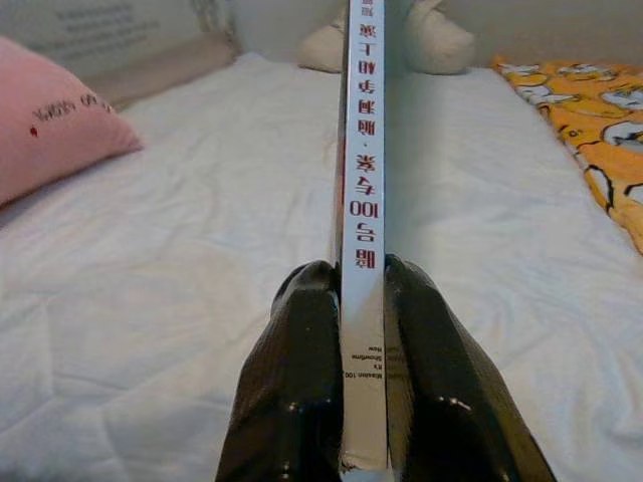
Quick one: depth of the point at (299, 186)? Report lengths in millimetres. About 505 mm
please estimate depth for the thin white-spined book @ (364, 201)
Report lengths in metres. About 0.093 m
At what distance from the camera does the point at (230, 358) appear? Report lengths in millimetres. About 297 mm
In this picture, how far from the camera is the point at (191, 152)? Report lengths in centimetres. About 60.3 cm
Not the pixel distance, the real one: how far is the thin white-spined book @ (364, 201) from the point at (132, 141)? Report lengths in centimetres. About 58.3 cm
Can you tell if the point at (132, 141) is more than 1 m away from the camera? No
